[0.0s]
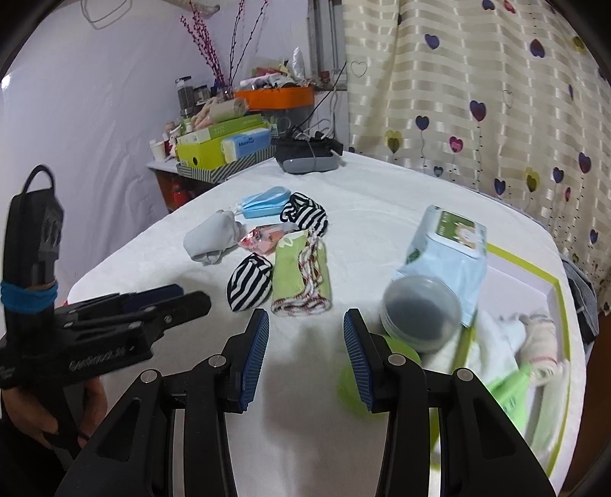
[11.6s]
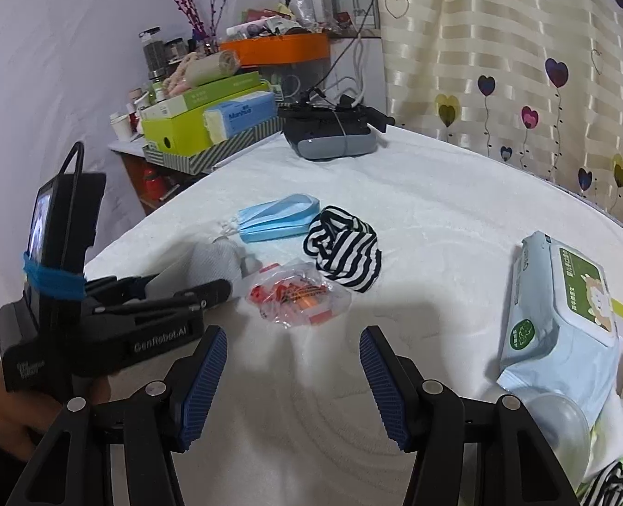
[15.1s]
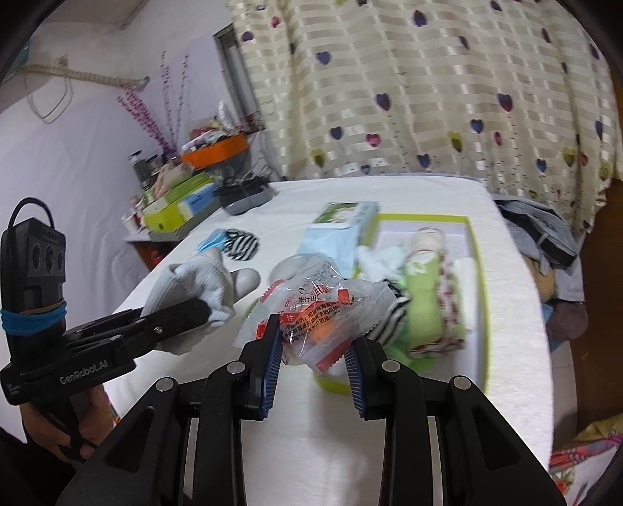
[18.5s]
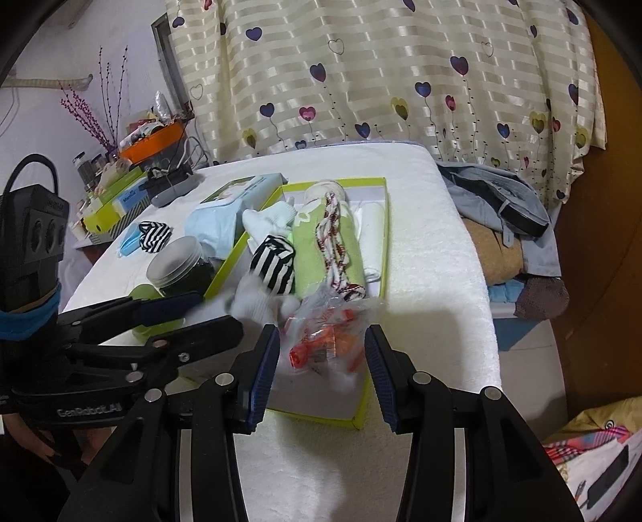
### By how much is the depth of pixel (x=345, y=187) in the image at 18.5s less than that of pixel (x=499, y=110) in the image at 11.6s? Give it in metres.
0.135 meters

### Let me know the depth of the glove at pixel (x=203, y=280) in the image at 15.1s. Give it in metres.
0.141 meters

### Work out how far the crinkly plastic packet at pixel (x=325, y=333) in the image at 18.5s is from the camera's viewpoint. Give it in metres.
0.148 meters

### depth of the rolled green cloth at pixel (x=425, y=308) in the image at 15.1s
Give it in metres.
0.201 meters

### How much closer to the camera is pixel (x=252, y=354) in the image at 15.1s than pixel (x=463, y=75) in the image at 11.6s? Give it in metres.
0.358 meters

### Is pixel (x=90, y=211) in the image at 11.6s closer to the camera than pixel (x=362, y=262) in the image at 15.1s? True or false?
true

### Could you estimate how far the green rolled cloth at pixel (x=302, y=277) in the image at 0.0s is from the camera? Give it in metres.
0.229 meters

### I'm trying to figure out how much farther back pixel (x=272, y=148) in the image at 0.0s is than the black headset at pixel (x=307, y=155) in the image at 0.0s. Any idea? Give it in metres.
0.161 meters

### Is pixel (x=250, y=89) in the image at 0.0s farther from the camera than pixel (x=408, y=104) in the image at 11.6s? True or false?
true

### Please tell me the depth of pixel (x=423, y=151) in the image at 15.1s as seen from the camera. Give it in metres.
0.627 meters

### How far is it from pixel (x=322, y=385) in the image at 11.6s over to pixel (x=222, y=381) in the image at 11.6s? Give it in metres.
0.071 meters

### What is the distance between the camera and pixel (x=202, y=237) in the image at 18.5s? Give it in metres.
0.266 meters

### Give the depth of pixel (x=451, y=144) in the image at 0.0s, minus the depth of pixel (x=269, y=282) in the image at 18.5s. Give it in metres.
0.337 meters

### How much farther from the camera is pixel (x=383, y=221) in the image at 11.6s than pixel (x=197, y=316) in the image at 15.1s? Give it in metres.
0.162 meters

